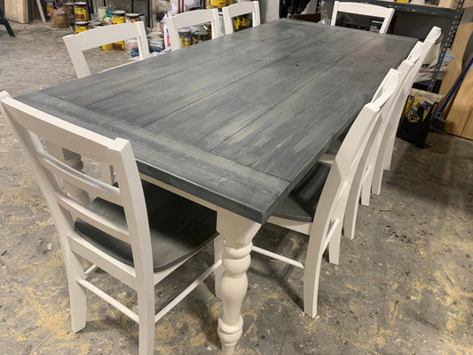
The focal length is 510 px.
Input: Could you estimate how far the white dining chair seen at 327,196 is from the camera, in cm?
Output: 176.4cm
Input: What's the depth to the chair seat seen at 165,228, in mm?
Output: 1758mm
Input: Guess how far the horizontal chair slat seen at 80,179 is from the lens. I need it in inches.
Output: 58.1in
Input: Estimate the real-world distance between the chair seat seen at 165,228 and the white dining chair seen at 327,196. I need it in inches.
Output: 22.6in
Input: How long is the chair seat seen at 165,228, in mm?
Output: 481mm
